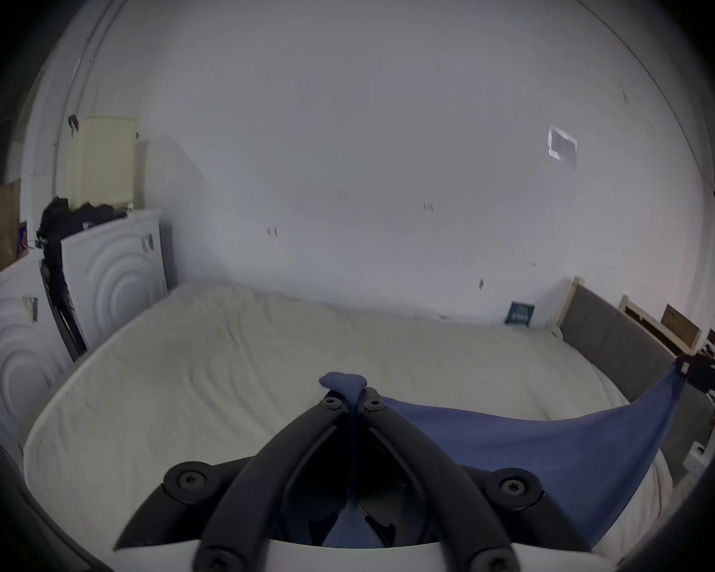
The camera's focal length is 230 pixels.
[INFO] distance from camera to the point at (464, 328): 93.5 cm.
[INFO] depth to the point at (183, 192): 88.9 cm.
[INFO] the point at (371, 160) distance to camera: 82.4 cm.
[INFO] the point at (371, 160) → the point at (477, 404) length: 91.9 cm.
[INFO] sensor-to-point at (270, 146) distance: 81.0 cm.
[INFO] the point at (275, 340) depth (from camera): 67.9 cm.
[INFO] farther from viewpoint the point at (367, 121) vs the point at (477, 404): The point at (367, 121).
